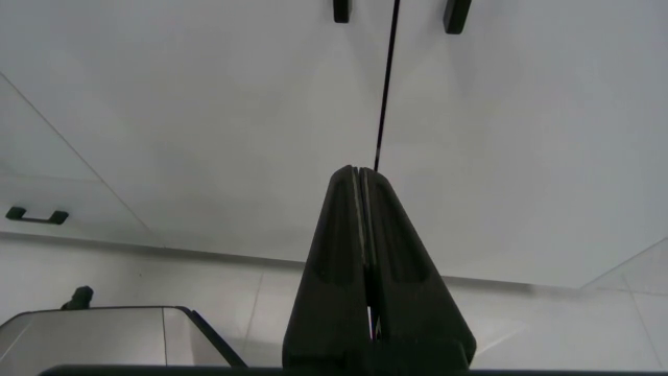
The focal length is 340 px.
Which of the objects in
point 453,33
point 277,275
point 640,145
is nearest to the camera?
point 453,33

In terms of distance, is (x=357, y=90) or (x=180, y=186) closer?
(x=357, y=90)

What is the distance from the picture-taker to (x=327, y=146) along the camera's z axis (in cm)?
40.2

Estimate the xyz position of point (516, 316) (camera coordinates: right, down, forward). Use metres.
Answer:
(0.378, 0.265, 0.699)

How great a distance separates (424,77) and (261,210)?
34.2cm

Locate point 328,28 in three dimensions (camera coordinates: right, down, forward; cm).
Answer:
(-0.3, -12.8, 27.3)

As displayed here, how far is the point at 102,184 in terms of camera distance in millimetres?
519

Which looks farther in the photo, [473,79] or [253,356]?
[253,356]

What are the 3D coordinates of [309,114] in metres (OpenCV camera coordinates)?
(-0.024, -0.077, 0.358)

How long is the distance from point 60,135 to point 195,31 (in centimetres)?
27.0

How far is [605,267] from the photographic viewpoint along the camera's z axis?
22.34 inches

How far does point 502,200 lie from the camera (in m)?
0.466

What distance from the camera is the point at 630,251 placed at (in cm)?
51.3

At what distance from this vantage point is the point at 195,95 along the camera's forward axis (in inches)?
13.65

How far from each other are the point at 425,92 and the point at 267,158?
0.208m

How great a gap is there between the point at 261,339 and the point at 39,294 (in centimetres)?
50.0

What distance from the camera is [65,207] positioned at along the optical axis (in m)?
0.603

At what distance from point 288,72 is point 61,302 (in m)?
0.759

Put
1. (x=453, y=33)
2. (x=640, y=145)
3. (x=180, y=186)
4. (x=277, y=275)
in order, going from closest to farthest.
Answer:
(x=453, y=33), (x=640, y=145), (x=180, y=186), (x=277, y=275)

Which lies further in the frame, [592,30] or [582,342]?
[582,342]

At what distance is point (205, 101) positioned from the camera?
353mm

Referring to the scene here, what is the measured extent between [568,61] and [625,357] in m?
0.688

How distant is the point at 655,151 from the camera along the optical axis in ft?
1.183
